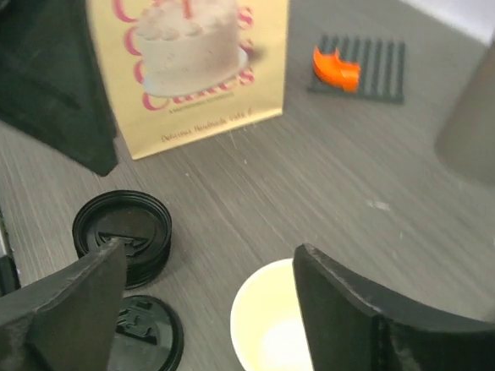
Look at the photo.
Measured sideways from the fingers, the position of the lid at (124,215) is 88 mm to the left.
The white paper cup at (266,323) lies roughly 103 mm from the fingertips.
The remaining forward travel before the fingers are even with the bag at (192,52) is 293 mm.
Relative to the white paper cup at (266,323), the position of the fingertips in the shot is higher.
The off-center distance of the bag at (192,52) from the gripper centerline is 21 mm to the left.
